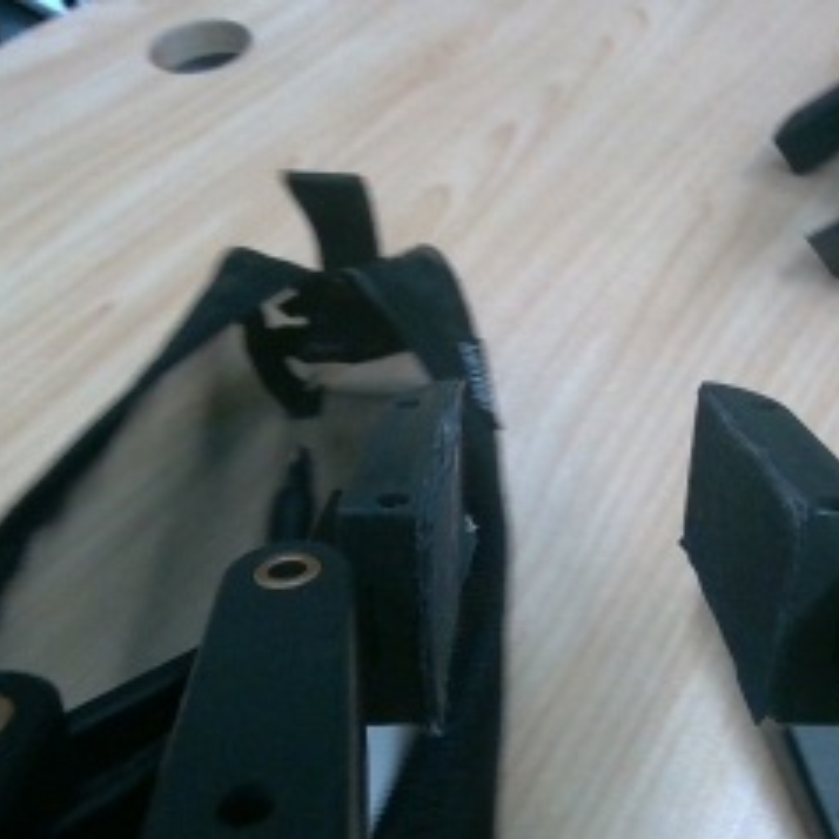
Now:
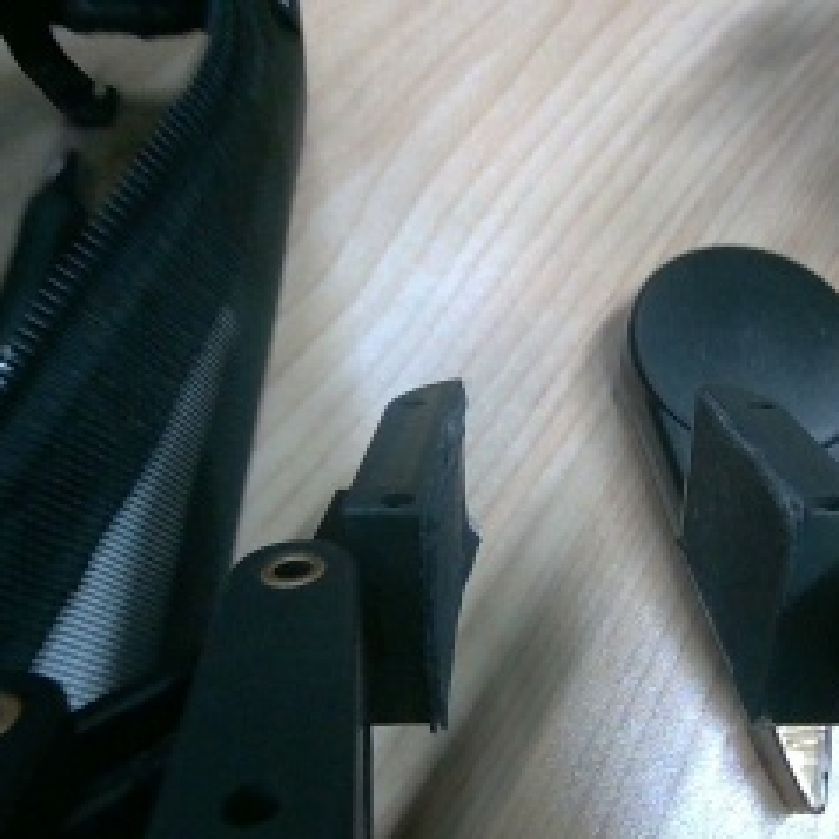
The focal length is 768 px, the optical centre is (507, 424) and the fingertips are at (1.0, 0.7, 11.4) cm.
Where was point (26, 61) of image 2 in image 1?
[265, 375]
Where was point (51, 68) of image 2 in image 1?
[280, 378]
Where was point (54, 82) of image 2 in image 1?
[281, 387]
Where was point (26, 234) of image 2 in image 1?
[276, 521]
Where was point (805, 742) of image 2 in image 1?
out of view
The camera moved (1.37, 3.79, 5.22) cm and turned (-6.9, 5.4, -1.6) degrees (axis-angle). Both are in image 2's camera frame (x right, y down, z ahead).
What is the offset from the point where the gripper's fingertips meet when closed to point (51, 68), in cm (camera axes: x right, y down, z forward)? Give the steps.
In image 1: (280, 378)
Lens distortion: small
With the camera's turn undone = (280, 378) rotated by (6.9, -5.4, 1.6) degrees = (197, 273)
Disparity in y = 273 - 68 = 205 px
Pixels from centre = 273 - 424 = -151 px
Depth = (focal length · move down - pixels from centre · move ahead) / disparity = (768 · 3.79 - (-151) · 5.22) / 205 = (2910.72 - (-788.22)) / 205 = 3698.94 / 205 = 18.0 cm
Right of the camera = (x - centre x) · depth / focal length = (51 - 507) · 18.0 / 768 = -10.7 cm
Down from the camera = (y - centre y) · depth / focal length = (68 - 424) · 18.0 / 768 = -8.3 cm
From the fingertips = (right, down, depth) - fingertips = (-10.7, -8.3, 18.0) - (1.0, 0.7, 11.4) = (-11.7, -9.0, 6.6) cm
If I closed now, would that point be between the fingertips? no
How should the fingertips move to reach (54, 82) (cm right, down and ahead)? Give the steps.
In image 1: (281, 387)
Lens distortion: small
With the camera's turn undone = (281, 387) rotated by (6.9, -5.4, 1.6) degrees = (198, 283)
Disparity in y = 283 - 82 = 201 px
Pixels from centre = 283 - 424 = -141 px
Depth = (focal length · move down - pixels from centre · move ahead) / disparity = (768 · 3.79 - (-141) · 5.22) / 201 = (2910.72 - (-736.02)) / 201 = 3646.74 / 201 = 18.1 cm
Right of the camera ≈ -10.8 cm
Down from the camera ≈ -8.2 cm
From the fingertips = (right, down, depth) - fingertips = (-10.8, -8.2, 18.1) - (1.0, 0.7, 11.4) = (-11.8, -8.9, 6.7) cm
If I closed now, would that point be between the fingertips? no
